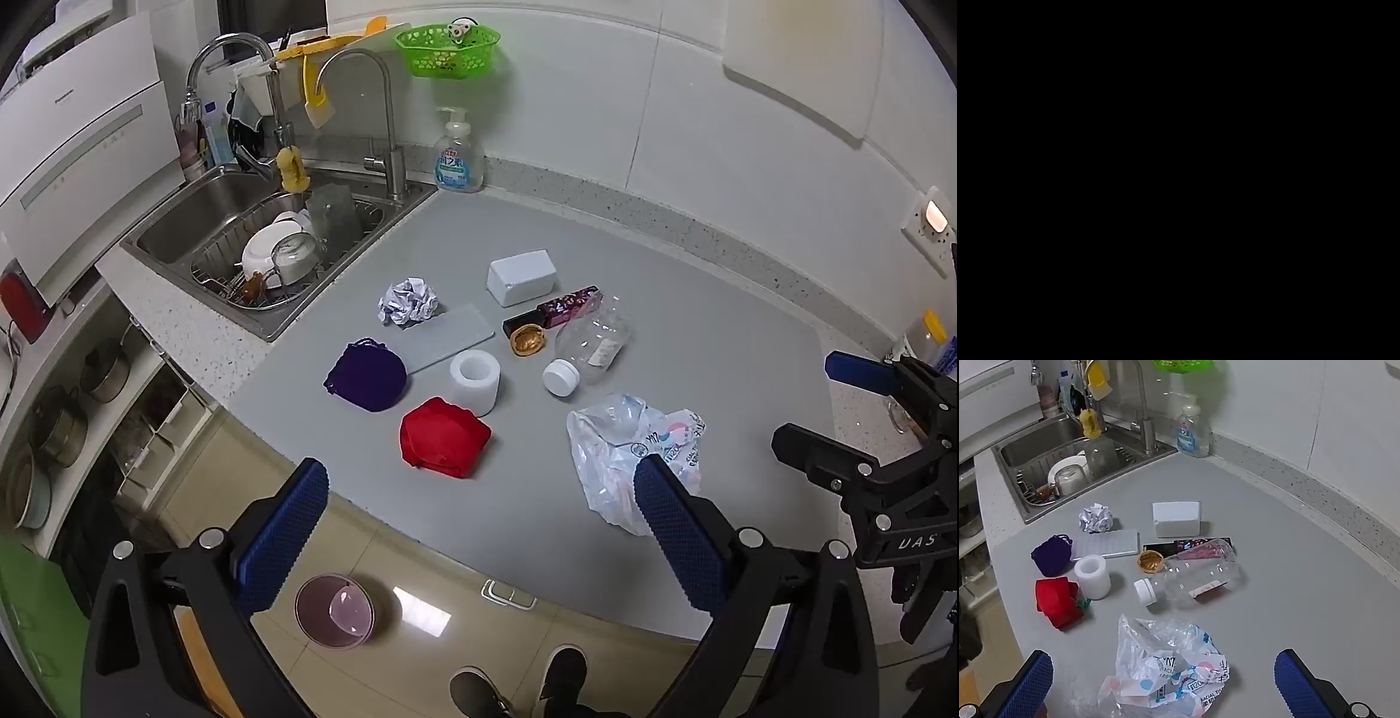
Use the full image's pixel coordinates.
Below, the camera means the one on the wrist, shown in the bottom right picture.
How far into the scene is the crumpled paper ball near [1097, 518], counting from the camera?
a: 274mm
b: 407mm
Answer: b
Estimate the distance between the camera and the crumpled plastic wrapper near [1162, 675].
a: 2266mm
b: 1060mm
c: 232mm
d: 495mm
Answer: c
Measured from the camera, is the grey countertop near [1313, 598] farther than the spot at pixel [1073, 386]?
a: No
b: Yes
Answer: a
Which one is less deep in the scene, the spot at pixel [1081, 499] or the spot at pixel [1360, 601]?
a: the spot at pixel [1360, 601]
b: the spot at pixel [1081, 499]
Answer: a
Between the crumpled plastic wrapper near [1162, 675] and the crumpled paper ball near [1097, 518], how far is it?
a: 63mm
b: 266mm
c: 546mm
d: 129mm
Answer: b
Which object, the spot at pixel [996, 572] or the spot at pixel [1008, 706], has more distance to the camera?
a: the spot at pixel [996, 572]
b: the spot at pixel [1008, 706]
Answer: a
